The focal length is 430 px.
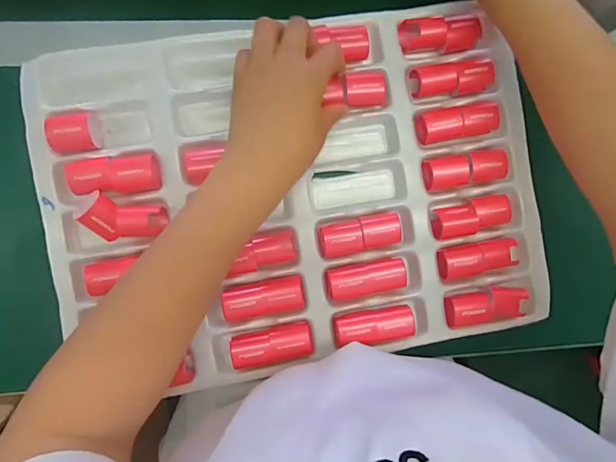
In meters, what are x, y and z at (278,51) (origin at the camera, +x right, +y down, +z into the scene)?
(-0.023, -0.140, 0.336)

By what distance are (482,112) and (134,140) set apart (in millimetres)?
327

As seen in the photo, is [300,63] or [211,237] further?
[300,63]

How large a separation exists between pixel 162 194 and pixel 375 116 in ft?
0.696

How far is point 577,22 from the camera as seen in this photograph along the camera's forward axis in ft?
1.107

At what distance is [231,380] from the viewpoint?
392 millimetres

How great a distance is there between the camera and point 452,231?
39.5cm

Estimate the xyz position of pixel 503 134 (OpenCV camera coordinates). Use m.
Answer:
(0.192, -0.095, 0.414)

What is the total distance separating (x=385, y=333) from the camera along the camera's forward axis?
0.386 metres

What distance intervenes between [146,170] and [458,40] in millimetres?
311

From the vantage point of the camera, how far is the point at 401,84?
1.339 ft

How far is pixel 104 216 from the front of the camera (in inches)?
14.40

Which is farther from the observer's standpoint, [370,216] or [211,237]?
[370,216]

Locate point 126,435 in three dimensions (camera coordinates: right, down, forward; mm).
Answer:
(-125, 141, 297)

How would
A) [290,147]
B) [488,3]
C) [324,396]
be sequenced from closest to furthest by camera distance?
[324,396], [290,147], [488,3]

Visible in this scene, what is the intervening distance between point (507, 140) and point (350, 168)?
0.157 m

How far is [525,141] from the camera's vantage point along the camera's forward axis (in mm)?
411

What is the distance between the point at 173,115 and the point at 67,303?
0.633 feet

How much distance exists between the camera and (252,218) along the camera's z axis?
311 mm

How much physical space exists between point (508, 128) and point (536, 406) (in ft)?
0.850

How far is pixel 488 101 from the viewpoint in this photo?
1.338 ft

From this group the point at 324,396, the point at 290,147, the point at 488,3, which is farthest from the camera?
the point at 488,3
